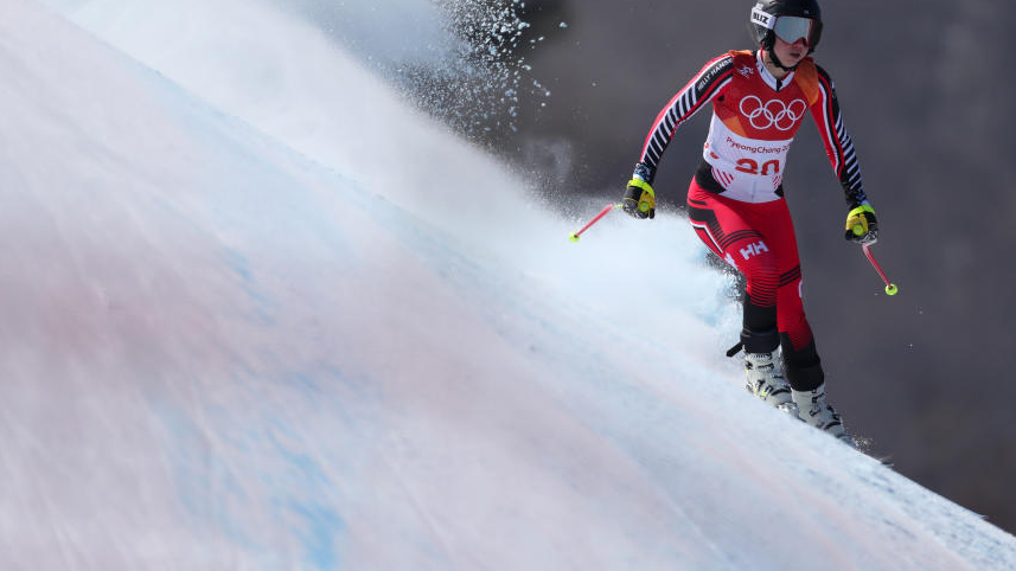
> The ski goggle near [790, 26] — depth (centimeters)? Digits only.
408
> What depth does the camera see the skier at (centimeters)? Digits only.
441
